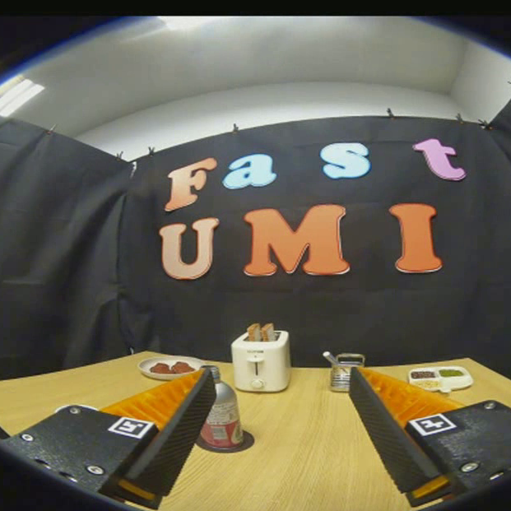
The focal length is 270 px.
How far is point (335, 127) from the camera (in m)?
1.014
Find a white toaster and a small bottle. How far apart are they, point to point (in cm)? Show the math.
White toaster: pixel (262, 360), depth ≈ 66.3 cm
Small bottle: pixel (222, 412), depth ≈ 38.0 cm
Gap in the image plane ≈ 5.2 cm
Depth gap = 66.3 - 38.0 = 28.3 cm
Total distance = √(gap in the image plane² + depth gap²) = √(5.2² + 28.3²) = 28.8 cm
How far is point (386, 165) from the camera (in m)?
0.951
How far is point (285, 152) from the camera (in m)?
1.070
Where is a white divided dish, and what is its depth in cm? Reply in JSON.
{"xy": [440, 376], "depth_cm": 62.2}
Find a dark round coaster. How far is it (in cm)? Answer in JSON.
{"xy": [237, 445], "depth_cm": 39.9}
